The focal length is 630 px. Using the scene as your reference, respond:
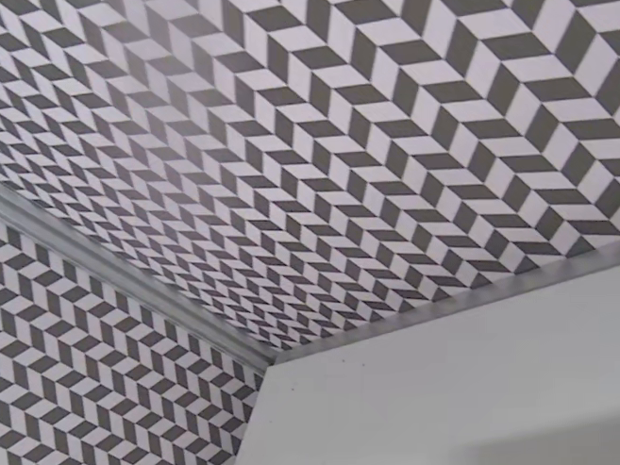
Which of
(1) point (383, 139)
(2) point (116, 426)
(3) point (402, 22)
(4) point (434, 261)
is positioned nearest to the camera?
(3) point (402, 22)

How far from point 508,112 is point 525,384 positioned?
0.184 m

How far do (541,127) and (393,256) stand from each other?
0.191 m

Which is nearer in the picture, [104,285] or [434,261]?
[434,261]

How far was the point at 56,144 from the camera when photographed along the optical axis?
0.638 m

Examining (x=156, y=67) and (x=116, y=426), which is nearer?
(x=156, y=67)

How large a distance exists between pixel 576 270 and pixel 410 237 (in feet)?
0.424

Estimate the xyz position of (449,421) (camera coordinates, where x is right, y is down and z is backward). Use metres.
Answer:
(0.111, 0.148, -0.548)

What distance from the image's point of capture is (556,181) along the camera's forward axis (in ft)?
1.717

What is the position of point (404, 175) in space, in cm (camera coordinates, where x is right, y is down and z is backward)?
(6.9, -3.7, -55.9)

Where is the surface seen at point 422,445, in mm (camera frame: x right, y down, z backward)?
(92, 170, -553)

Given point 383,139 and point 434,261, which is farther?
point 434,261

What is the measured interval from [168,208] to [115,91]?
159mm

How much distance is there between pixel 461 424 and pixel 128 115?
37.5cm

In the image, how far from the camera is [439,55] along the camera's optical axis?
1.516ft

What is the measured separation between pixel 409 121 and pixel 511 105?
0.066 metres

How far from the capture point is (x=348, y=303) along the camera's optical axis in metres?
0.733

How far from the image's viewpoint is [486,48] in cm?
45.2

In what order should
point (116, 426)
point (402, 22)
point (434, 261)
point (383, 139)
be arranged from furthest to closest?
point (116, 426) → point (434, 261) → point (383, 139) → point (402, 22)

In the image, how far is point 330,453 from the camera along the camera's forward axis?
0.642 meters

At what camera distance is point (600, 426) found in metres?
0.451

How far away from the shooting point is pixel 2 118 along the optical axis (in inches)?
24.49

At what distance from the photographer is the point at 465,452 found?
1.693 feet
